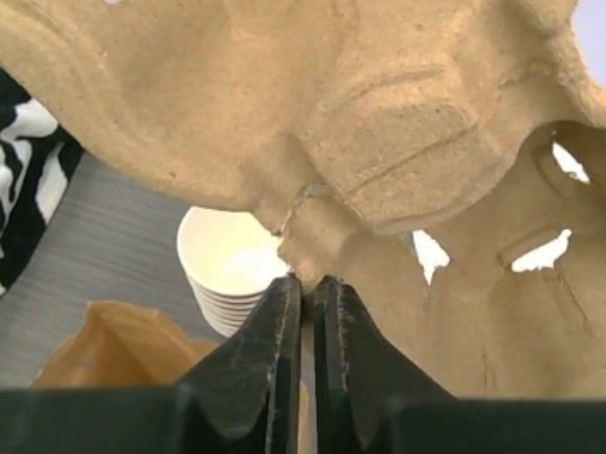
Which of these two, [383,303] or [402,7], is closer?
[402,7]

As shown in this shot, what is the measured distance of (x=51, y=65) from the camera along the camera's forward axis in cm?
11.8

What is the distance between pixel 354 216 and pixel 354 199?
10 millimetres

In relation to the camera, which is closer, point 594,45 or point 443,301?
point 443,301

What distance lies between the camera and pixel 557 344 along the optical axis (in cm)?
16.0

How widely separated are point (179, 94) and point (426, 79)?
0.049m

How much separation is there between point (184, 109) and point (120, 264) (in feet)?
1.951

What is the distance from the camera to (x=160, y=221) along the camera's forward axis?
28.51 inches

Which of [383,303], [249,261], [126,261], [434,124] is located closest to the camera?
[434,124]

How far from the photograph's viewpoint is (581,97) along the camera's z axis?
123 millimetres

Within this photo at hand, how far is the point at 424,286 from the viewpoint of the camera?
0.543 ft

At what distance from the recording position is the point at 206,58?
0.448 feet

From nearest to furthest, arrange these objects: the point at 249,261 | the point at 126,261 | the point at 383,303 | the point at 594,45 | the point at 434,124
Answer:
the point at 434,124 → the point at 383,303 → the point at 249,261 → the point at 594,45 → the point at 126,261

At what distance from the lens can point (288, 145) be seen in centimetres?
12.6

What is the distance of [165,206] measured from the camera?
73.4cm

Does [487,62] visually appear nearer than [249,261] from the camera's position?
Yes

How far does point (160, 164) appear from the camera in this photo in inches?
5.01

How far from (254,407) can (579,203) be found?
109mm

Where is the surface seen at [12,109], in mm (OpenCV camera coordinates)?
(-284, -115, 661)

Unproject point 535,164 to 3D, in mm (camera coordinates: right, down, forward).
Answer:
(55, -15, 154)

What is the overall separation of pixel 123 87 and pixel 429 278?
0.287 feet

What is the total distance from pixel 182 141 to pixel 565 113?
7.5 cm

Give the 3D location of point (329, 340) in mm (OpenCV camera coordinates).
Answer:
(4, 18, 107)
